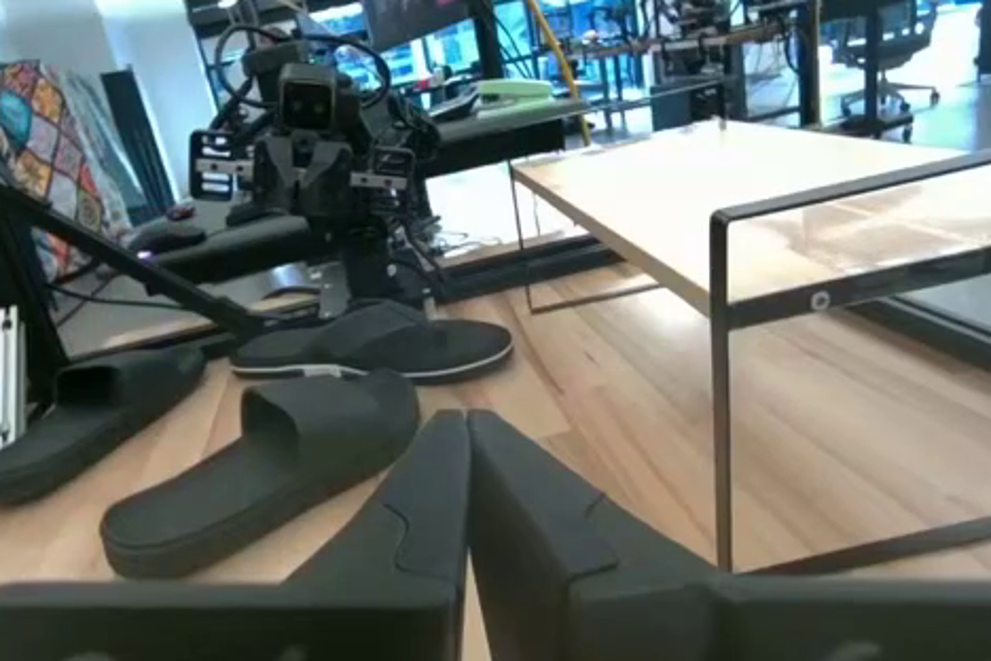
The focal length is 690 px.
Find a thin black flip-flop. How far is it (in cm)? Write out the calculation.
Position in the image: (331, 426)
Endpoints: (105, 547), (404, 379)
Size in pixels = √((404 - 105)² + (547 - 379)²) = 343 px
Physical size ≈ 23.5 cm
Depth = focal length · physical size / size in pixels = 690 · 23.5 / 343 = 47.3 cm
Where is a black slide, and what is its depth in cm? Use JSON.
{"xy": [382, 337], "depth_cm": 58.7}
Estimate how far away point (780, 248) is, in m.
0.236
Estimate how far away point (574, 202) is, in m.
0.442
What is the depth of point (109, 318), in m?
0.855
